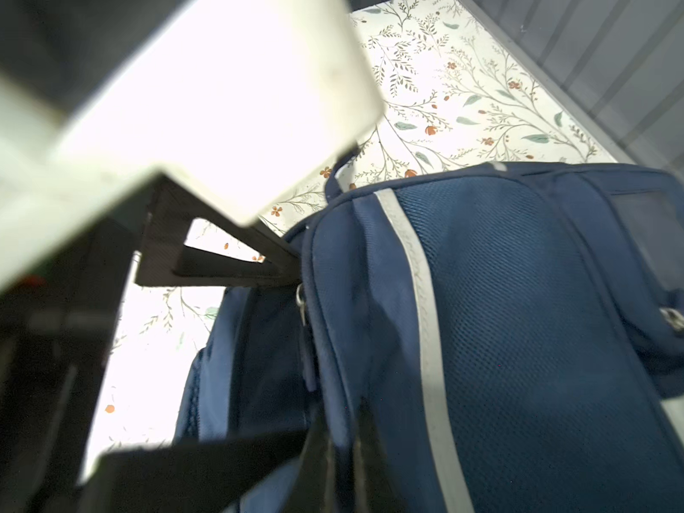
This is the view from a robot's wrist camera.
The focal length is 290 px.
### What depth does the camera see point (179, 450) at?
6.2 centimeters

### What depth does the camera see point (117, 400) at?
27.8 centimeters

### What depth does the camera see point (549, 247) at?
13.0 centimeters

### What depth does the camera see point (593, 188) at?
16.6 centimeters

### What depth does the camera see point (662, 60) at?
30.7 centimeters

